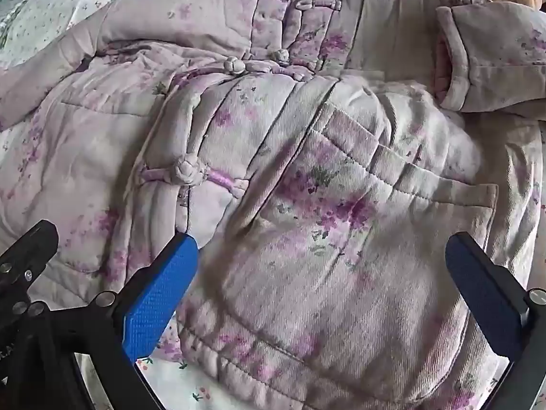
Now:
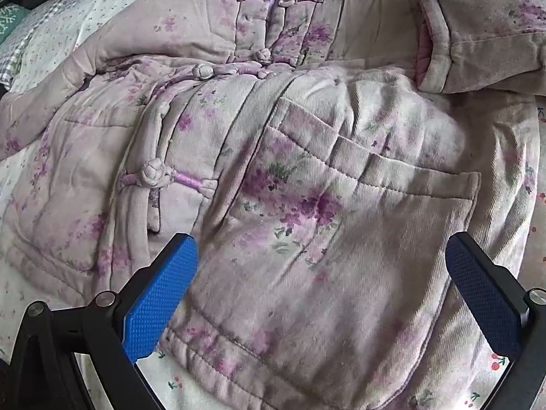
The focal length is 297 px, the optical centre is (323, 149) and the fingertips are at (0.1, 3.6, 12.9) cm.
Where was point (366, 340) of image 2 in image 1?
[412, 334]
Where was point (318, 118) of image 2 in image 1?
[362, 126]
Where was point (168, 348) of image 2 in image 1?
[194, 358]
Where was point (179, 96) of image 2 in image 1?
[212, 90]
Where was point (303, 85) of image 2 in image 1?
[344, 93]
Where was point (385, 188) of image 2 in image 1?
[415, 195]
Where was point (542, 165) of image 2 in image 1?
[543, 181]
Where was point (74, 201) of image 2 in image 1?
[75, 193]
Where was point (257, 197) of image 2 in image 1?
[292, 199]
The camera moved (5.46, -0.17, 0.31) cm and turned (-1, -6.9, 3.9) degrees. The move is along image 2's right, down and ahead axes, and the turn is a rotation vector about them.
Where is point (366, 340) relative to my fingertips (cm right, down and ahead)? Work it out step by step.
Match in image 1: (412, 334)
Lens distortion: too large to triangulate
Estimated depth ≈ 14.0 cm
Right of the camera ≈ 2.4 cm
Down from the camera ≈ 10.7 cm
Offset = (right, down, depth) - fingertips = (2.4, 10.7, 14.0) - (0.1, 3.6, 12.9) = (2.3, 7.1, 1.1) cm
Would closing now pinch that exact spot? no
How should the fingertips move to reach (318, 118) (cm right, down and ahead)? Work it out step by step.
Match in image 1: (362, 126)
Lens distortion: small
With the camera's turn undone = (362, 126) rotated by (1, 6.9, -3.9) degrees = (397, 116)
Shift in x = 397 - 318 = 79 px
Pixels from centre = 397 - 323 = 74 px
Depth = (focal length × move right - pixels from centre × move ahead) / shift = (297 × 5.46 - 74 × 0.31) / 79 = (1621.62 - 22.94) / 79 = 1598.68 / 79 = 20.2 cm
Right of the camera = (x - centre x) × depth / focal length = (318 - 323) × 20.2 / 297 = -0.3 cm
Down from the camera = (y - centre y) × depth / focal length = (118 - 149) × 20.2 / 297 = -2.1 cm
Offset = (right, down, depth) - fingertips = (-0.3, -2.1, 20.2) - (0.1, 3.6, 12.9) = (-0.4, -5.7, 7.3) cm
Would closing now pinch that exact spot? no
